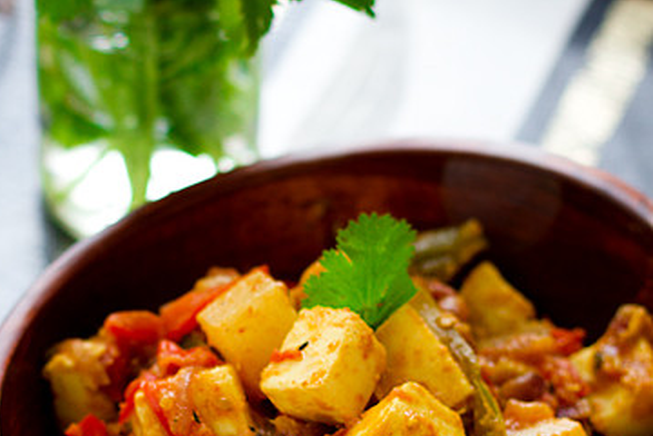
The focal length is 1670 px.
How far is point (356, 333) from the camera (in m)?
0.36
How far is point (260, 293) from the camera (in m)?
0.39
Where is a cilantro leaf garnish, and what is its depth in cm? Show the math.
Position in the image: (367, 269)
Opposite edges: (332, 307), (407, 224)
Apparent span = sqrt((407 - 332)^2 + (307 - 224)^2) = 112 px
True span ≈ 2.5 cm
Distance from the camera = focal length * true span / apparent span = 1670 * 2.5 / 112 = 37.3 cm
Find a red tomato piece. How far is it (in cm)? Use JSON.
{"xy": [187, 426], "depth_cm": 37.1}
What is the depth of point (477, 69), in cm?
59.3
